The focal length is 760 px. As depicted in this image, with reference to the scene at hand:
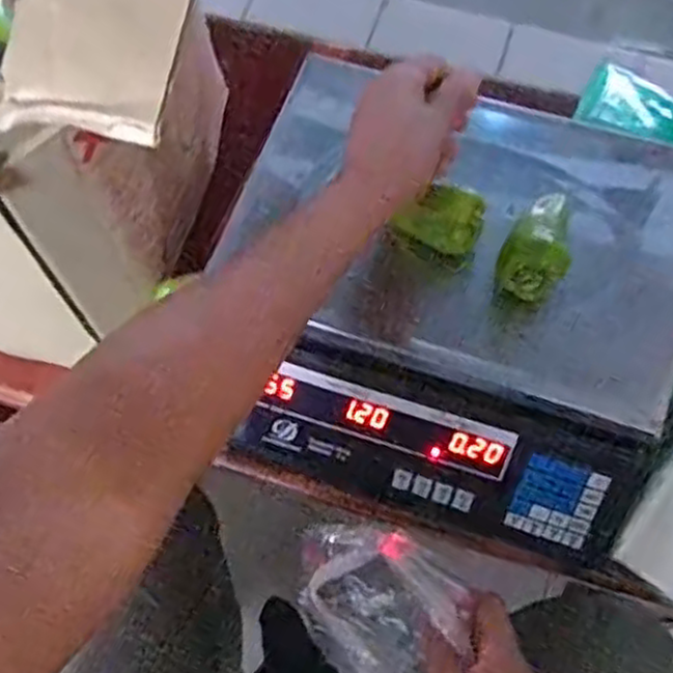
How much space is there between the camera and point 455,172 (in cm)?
57.1

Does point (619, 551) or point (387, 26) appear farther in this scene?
point (387, 26)

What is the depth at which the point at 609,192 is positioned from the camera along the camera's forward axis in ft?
1.91

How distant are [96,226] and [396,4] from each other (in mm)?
907

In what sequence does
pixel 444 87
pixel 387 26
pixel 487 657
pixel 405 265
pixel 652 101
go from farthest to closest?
pixel 387 26 → pixel 652 101 → pixel 405 265 → pixel 444 87 → pixel 487 657

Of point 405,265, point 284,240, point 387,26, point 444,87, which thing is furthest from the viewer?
point 387,26

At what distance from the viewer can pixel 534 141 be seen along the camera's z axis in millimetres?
589

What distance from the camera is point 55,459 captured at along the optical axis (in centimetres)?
28.3

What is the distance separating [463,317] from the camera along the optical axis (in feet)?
1.80

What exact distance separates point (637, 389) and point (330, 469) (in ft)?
0.76

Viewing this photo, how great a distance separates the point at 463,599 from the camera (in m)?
0.47

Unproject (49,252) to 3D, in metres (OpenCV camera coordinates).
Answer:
(-0.182, -0.052, 0.488)

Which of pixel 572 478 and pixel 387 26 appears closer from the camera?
pixel 572 478

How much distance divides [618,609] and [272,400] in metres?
0.30

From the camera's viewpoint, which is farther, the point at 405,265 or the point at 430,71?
the point at 405,265

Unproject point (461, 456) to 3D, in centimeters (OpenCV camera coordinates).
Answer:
(9.3, 8.9, 55.6)

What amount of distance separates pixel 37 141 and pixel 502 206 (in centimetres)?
32.3

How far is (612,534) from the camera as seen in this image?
580mm

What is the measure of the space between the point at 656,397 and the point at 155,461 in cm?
35.1

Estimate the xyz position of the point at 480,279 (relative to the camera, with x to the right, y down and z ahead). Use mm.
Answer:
(102, -39, 548)

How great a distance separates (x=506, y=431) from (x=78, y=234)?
322 millimetres

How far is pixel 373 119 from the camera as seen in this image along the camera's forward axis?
46.5 cm

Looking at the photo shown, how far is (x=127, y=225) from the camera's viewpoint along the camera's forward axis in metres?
0.55
